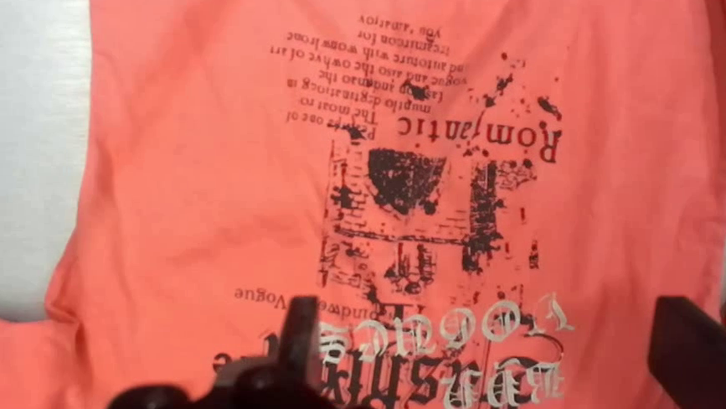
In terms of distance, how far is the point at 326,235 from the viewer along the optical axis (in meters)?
0.362

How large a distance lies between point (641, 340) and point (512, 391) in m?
0.088

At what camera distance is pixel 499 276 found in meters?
0.373

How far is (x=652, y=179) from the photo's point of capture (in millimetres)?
375

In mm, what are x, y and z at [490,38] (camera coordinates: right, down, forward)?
(73, -95, 360)

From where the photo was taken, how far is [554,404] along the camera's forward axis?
0.384 m

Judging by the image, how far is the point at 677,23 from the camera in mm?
366

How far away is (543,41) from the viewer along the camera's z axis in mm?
362

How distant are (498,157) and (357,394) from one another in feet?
0.550

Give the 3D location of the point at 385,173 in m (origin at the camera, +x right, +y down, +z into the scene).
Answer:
(0.013, -0.018, 0.360)

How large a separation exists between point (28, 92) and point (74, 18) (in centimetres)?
4.8

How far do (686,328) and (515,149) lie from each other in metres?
0.236

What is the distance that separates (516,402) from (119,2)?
331 mm

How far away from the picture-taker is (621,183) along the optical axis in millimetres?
374

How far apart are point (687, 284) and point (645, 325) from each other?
1.44 inches

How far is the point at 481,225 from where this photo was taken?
1.213 feet

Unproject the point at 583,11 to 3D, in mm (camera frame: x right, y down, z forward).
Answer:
(127, -111, 362)

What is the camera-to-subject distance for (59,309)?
1.168 feet
